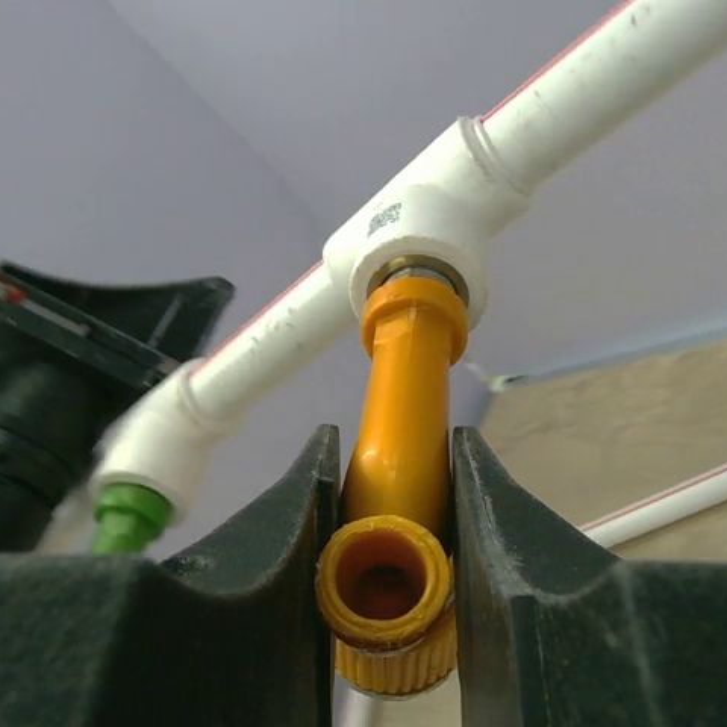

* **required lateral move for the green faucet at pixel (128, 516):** left
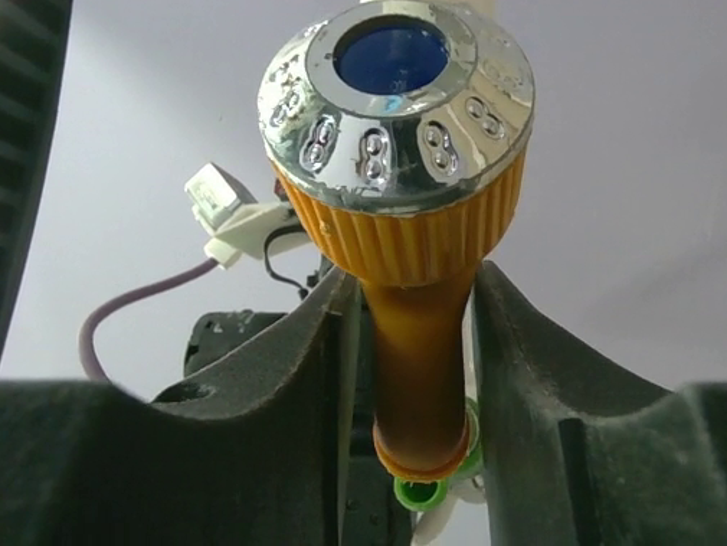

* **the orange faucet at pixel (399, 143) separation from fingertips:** 2.9 inches
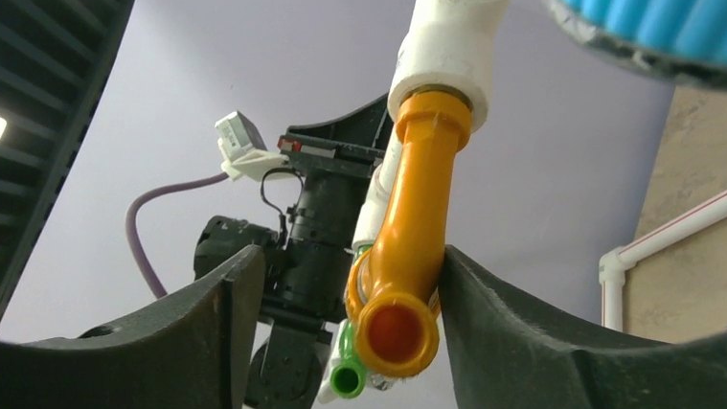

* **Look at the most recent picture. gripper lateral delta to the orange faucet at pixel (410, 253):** right by 0.7 inches
